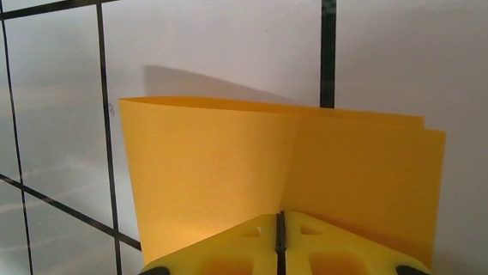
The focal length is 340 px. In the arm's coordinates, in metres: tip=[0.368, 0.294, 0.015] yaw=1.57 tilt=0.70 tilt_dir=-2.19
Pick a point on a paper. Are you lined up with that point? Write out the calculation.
Paper: pixel (216, 163)
Spot straight below the gripper: (287, 228)
Gap right in the picture ≈ -0.022 m
Gap up in the picture ≈ 0.017 m
Picture right, in the arm's axes = (cos(yaw), sin(yaw)) = (cos(1.57), sin(1.57)) = (0.001, 1.000)
Picture up, in the arm's axes = (-sin(yaw), cos(yaw)) = (-1.000, 0.001)
Move = gap right · picture right + gap up · picture up = -0.022 · (0.001, 1.000) + 0.017 · (-1.000, 0.001) = (-0.017, -0.022) m
Goal = tip + move = (0.368, 0.294) + (-0.017, -0.022) = (0.351, 0.272) m
Distance to move = √((-0.017)² + (-0.022)²) = 0.028 m
Lined up (within 0.02 m)? 0.028 ≥ 0.02, so no
